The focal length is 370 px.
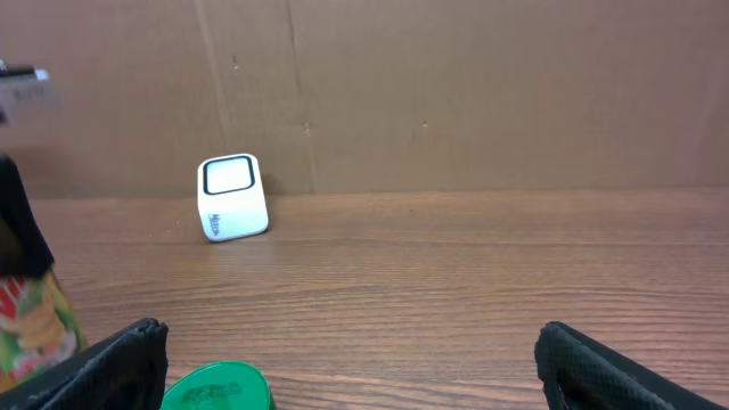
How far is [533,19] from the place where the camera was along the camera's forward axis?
502 millimetres

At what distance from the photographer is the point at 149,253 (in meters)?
0.512

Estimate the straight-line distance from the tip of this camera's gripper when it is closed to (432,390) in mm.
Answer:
231

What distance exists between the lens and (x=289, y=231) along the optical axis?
0.538 m

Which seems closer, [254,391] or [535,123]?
[254,391]

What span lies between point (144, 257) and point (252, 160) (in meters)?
0.205

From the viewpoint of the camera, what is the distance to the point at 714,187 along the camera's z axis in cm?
56.5

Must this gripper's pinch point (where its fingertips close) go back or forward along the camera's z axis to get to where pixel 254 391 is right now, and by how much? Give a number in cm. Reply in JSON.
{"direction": "forward", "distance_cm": 10.8}

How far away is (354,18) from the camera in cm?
53.2

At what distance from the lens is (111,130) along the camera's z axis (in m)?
0.668

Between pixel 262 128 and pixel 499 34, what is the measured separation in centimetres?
39.2

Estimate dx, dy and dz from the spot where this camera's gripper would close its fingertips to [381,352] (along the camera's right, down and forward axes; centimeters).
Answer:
(1.8, 9.7, 23.2)

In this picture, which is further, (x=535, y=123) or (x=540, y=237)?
(x=535, y=123)

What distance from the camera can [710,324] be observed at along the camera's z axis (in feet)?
1.075

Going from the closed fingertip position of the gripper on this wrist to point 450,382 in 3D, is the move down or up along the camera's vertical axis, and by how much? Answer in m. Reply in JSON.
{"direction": "down", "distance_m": 0.108}

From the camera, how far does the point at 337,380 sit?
0.303 m

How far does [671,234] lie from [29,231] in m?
0.638

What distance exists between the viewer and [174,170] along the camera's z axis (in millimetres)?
684

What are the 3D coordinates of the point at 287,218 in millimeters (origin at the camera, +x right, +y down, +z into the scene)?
(-116, 23, 581)

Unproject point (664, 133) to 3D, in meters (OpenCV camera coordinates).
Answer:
(0.449, -0.103, 0.541)

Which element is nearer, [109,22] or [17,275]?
[17,275]

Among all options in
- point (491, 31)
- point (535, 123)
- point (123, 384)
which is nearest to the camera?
point (123, 384)

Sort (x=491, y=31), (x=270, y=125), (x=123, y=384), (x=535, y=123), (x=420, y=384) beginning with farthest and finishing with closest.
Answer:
(x=270, y=125)
(x=535, y=123)
(x=491, y=31)
(x=420, y=384)
(x=123, y=384)

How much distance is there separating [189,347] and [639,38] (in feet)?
2.181

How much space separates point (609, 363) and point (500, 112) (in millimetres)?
544

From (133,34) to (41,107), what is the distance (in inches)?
9.88

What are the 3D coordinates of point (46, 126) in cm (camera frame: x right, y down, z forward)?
(-58.9, -14.3, 68.3)
